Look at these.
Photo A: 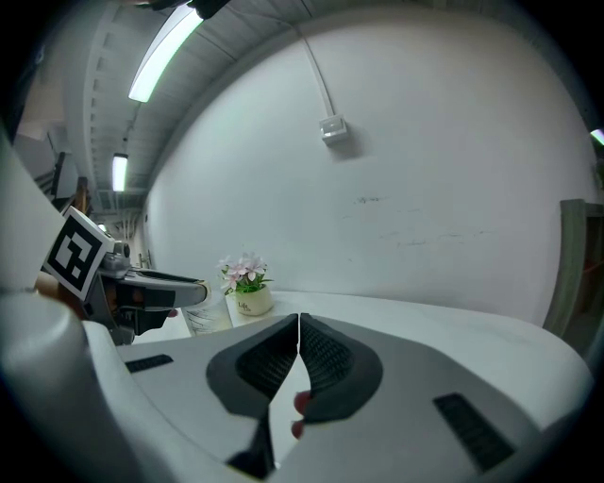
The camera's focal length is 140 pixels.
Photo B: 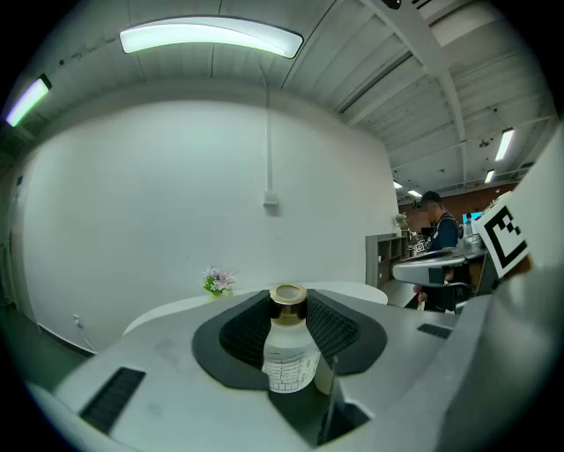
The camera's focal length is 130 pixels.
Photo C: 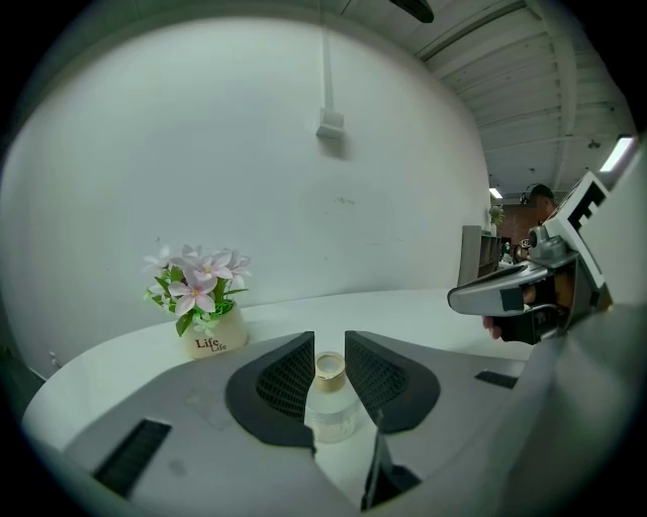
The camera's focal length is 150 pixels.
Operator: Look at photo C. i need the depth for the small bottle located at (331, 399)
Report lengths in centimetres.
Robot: 14.0 centimetres.
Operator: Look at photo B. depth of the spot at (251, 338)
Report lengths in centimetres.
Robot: 7.2 centimetres, roughly.
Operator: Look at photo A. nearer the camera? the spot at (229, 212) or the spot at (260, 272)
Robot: The spot at (260, 272) is nearer the lens.
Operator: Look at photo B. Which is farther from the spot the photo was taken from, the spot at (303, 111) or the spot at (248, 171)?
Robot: It would be the spot at (303, 111).
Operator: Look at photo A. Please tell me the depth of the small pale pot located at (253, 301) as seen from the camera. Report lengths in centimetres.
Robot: It's 39.1 centimetres away.
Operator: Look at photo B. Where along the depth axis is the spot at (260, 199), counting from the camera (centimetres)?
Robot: It's 83.6 centimetres away.
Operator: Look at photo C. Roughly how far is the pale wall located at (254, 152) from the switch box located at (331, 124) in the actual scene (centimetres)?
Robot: The distance is about 24.4 centimetres.
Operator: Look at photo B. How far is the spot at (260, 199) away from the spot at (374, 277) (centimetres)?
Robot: Estimated: 121.6 centimetres.
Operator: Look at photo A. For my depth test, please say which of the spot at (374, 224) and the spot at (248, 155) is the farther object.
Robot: Looks like the spot at (248, 155).
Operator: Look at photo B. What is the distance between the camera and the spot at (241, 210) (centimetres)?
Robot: The spot at (241, 210) sits about 78.4 centimetres away.
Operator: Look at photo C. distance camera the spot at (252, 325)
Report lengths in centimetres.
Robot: It's 30.6 centimetres away.
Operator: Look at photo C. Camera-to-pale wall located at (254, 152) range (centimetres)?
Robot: Estimated at 34.8 centimetres.
